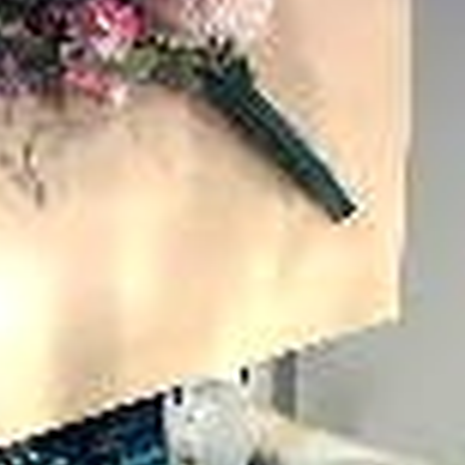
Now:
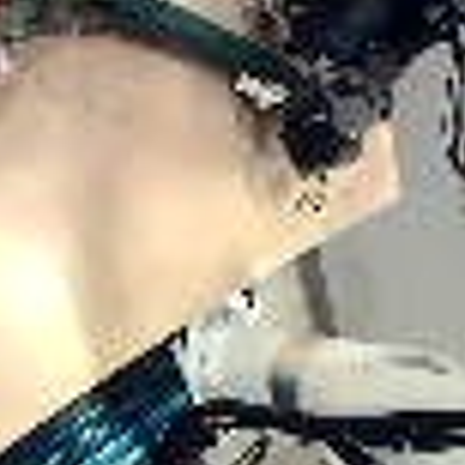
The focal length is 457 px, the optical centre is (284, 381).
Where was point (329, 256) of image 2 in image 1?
[317, 354]
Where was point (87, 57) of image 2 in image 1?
[181, 118]
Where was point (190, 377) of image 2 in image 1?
[171, 435]
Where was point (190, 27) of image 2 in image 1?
[273, 125]
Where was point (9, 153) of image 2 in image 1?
[83, 179]
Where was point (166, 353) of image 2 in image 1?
[156, 407]
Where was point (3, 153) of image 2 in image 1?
[78, 176]
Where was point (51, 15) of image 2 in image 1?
[174, 69]
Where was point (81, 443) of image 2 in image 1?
out of view
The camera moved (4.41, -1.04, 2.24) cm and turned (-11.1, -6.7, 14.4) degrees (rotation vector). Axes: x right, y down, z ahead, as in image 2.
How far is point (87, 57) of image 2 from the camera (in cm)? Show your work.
Match in image 1: (181, 118)
Lens distortion: too large to triangulate
Depth ≈ 32.4 cm
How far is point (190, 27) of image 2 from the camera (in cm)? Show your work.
Match in image 1: (273, 125)
Lens distortion: too large to triangulate
Depth ≈ 34.0 cm
